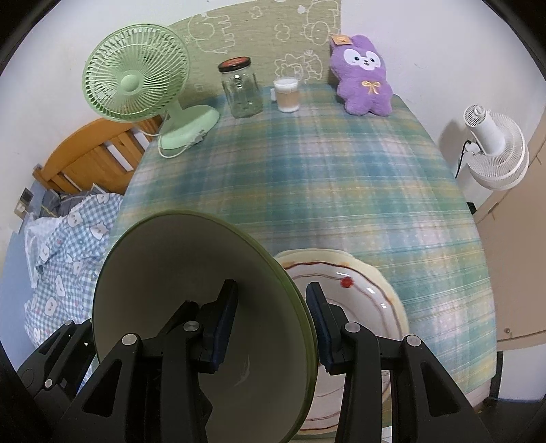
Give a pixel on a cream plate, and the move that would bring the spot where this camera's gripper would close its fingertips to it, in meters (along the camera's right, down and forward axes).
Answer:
(328,255), offset (0.060, -0.013, 0.092)

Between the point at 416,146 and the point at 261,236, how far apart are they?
365 millimetres

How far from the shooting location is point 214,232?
0.308 ft

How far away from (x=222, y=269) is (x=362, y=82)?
46.1 centimetres

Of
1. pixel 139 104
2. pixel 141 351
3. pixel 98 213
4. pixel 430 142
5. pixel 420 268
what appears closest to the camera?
pixel 141 351

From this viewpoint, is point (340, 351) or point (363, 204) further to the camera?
point (363, 204)

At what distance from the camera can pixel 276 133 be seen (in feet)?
1.273

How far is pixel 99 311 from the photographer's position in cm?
8.9

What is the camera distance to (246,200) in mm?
322

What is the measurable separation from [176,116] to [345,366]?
0.546 metres

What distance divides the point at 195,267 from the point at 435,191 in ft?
1.241

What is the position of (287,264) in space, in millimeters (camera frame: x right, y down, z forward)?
(17, 33, 223)

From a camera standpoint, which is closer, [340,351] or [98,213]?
[340,351]

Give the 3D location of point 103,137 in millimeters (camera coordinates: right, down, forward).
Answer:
(-603, -346, 513)

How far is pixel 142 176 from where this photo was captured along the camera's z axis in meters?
0.403

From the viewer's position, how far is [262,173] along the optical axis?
1.124ft

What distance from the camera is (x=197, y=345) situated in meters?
0.069

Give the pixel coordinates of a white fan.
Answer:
(495, 150)

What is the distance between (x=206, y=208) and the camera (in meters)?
0.327

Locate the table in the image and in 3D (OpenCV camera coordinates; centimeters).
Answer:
(324,177), at (8.5, -8.9, 32.1)
